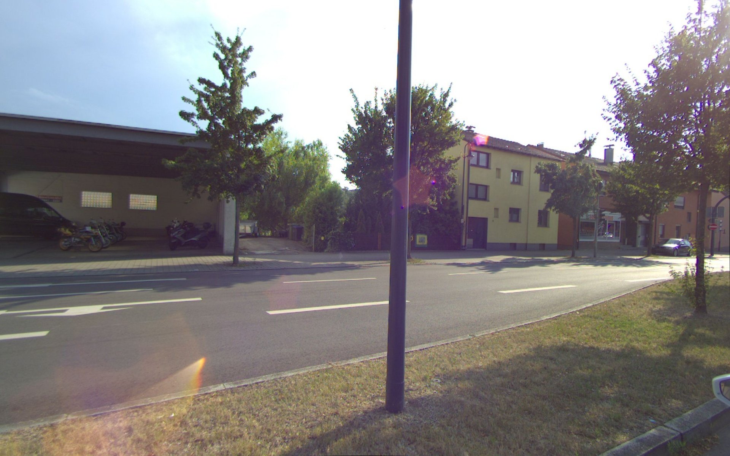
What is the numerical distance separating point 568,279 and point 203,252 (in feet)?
48.8

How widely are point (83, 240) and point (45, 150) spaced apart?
7392mm

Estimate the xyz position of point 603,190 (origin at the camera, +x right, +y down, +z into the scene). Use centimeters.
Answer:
(2155, -352, 3418)

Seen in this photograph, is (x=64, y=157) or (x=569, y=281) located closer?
(x=569, y=281)

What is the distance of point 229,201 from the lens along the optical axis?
17.3 meters

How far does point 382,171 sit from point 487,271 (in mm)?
6292

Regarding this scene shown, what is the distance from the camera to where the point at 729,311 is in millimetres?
6588

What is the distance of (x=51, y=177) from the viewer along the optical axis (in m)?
29.5

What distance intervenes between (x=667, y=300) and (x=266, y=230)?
81.9ft

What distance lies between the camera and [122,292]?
7.96 m

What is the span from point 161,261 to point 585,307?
13280mm

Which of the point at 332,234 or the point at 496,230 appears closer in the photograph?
the point at 332,234

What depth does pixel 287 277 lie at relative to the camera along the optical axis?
10.8m

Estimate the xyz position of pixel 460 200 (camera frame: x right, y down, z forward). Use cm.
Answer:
(628, -199, 2532)

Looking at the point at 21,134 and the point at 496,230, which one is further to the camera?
the point at 496,230

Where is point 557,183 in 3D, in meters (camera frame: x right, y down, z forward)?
(11.65, -2.79, 22.95)

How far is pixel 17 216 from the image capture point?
21681mm

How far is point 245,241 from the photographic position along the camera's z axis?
2102 centimetres

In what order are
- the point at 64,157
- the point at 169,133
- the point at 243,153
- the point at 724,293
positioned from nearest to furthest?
the point at 724,293 → the point at 243,153 → the point at 169,133 → the point at 64,157

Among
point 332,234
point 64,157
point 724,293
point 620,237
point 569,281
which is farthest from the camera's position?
point 620,237

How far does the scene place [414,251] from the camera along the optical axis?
21.3 m

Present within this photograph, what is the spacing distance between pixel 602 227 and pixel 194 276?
3635 centimetres

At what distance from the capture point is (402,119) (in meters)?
2.67
